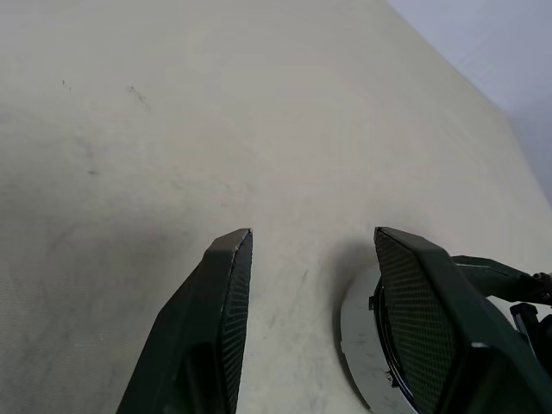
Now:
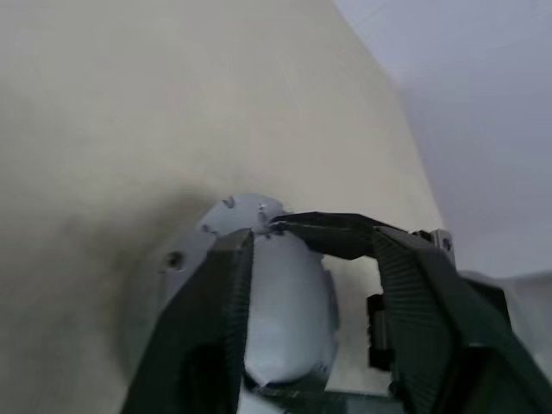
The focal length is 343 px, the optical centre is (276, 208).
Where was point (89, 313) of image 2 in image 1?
[329, 358]
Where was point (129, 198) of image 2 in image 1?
[337, 262]
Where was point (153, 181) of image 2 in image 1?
[348, 246]
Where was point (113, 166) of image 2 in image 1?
[322, 237]
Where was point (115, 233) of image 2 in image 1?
[333, 292]
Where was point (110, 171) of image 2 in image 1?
[321, 241]
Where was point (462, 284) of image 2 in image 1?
on the gripper
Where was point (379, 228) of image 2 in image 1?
on the gripper
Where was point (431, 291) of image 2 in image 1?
on the gripper
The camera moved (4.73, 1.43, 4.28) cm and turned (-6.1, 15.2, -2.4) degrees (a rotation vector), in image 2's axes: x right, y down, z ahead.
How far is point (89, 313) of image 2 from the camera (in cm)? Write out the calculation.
Same point in image 1: (329, 358)
Lens distortion: small
With the camera's turn undone = (329, 358) rotated by (6.1, -15.2, 2.4) degrees = (232, 316)
Parallax in x = 232 - 89 = 143 px
Pixels from centre = 232 - 276 = -44 px
Depth = (focal length * move right - pixels from centre * move ahead) / parallax = (343 * 4.73 - (-44) * 4.28) / 143 = (1622.39 - (-188.32)) / 143 = 1810.71 / 143 = 12.7 cm
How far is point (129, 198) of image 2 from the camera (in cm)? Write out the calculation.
Same point in image 1: (337, 262)
Lens distortion: small
With the camera's turn undone = (337, 262) rotated by (6.1, -15.2, 2.4) degrees = (244, 225)
Parallax in x = 244 - 129 = 115 px
Pixels from centre = 244 - 276 = -32 px
Depth = (focal length * move right - pixels from centre * move ahead) / parallax = (343 * 4.73 - (-32) * 4.28) / 115 = (1622.39 - (-136.96)) / 115 = 1759.35 / 115 = 15.3 cm
